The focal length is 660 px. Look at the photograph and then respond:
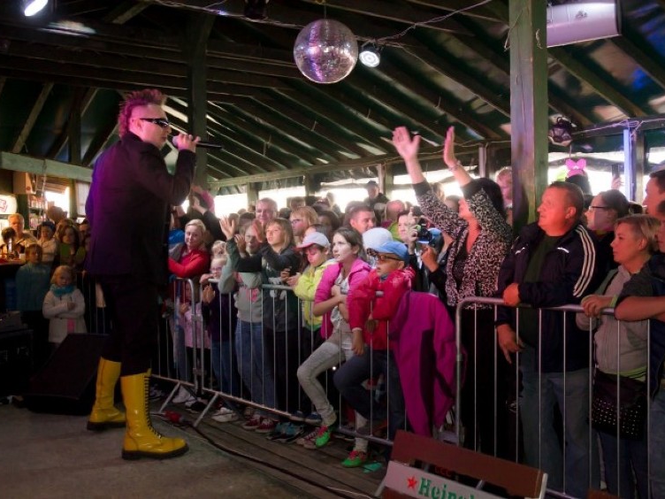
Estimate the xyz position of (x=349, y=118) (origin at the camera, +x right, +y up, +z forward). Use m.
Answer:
(0.36, 2.71, 13.52)

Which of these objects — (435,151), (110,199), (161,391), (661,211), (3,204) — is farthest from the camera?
(3,204)

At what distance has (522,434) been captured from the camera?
4.12 m

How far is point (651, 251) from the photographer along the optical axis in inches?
135

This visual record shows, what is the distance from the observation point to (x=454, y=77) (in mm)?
10444

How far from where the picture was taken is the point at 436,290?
5.11m

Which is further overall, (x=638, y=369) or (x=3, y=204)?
(x=3, y=204)

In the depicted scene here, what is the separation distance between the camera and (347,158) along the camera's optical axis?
15.4 m

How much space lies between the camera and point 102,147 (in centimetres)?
1817

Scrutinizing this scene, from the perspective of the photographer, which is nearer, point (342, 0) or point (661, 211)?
point (661, 211)

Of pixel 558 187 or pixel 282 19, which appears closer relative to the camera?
pixel 558 187

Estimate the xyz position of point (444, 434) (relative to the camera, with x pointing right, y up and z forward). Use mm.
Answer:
(714, -1183, 4192)

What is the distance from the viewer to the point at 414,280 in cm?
499

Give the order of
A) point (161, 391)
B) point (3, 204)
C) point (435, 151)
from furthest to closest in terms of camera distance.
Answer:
1. point (3, 204)
2. point (435, 151)
3. point (161, 391)

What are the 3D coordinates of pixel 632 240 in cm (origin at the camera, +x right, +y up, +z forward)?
(155, 5, 341)

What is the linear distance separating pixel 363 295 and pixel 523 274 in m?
1.08

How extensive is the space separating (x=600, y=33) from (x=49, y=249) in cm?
627

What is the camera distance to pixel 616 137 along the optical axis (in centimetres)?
1038

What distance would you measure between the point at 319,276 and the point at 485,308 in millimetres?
1347

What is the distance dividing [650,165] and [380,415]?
736 cm

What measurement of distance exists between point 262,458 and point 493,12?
6.11 m

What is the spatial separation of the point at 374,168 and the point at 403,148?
35.0ft

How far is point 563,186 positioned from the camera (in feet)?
12.2
